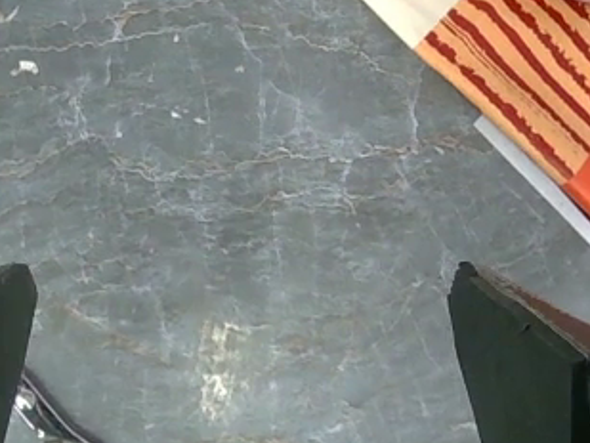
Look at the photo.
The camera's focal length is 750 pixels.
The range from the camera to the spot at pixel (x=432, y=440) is 0.343 meters.
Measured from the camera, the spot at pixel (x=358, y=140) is 0.334 meters away.
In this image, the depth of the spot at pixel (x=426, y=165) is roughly 0.341 meters.
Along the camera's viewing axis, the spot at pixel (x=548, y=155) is 0.341 meters out.
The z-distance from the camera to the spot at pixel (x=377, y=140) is 0.335 meters.
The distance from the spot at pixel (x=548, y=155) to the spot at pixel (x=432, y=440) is 0.138 meters.
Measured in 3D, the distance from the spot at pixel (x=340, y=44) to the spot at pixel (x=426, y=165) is 0.067 meters.
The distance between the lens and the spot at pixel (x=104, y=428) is 0.311 meters.
